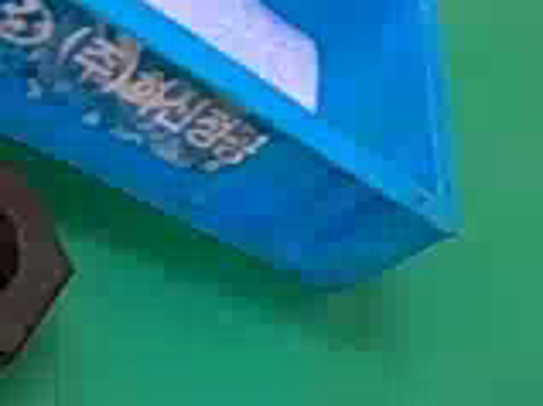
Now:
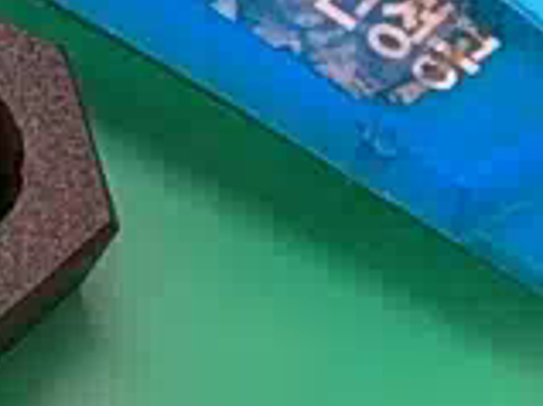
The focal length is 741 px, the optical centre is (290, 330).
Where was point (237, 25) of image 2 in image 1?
[99, 128]
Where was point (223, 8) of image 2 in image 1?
[89, 118]
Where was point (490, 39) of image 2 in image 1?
[261, 136]
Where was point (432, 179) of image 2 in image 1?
[228, 216]
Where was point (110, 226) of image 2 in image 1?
[69, 268]
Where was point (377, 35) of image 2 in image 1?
[193, 135]
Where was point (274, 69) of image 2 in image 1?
[124, 154]
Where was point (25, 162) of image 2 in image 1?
[18, 235]
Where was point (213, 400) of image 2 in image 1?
[118, 371]
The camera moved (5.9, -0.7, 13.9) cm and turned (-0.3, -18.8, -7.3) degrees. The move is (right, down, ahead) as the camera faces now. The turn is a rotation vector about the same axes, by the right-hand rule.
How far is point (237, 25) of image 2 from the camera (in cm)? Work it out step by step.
Match in image 1: (99, 128)
Lens distortion: small
With the camera's turn undone = (99, 128) rotated by (0.3, 18.8, 7.3) degrees = (372, 122)
Shift in x = 372 − 237 = 135 px
Pixels from centre = 372 − 290 = 82 px
Depth = (focal length × move right − pixels from centre × move ahead) / shift = (741 × 5.9 − 82 × 13.9) / 135 = (4371.9 − 1139.8) / 135 = 3232.1 / 135 = 23.9 cm
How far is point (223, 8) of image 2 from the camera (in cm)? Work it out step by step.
Match in image 1: (89, 118)
Lens distortion: small
With the camera's turn undone = (89, 118) rotated by (0.3, 18.8, 7.3) degrees = (364, 112)
Shift in x = 364 − 223 = 141 px
Pixels from centre = 364 − 290 = 74 px
Depth = (focal length × move right − pixels from centre × move ahead) / shift = (741 × 5.9 − 74 × 13.9) / 141 = (4371.9 − 1028.6) / 141 = 3343.3 / 141 = 23.7 cm
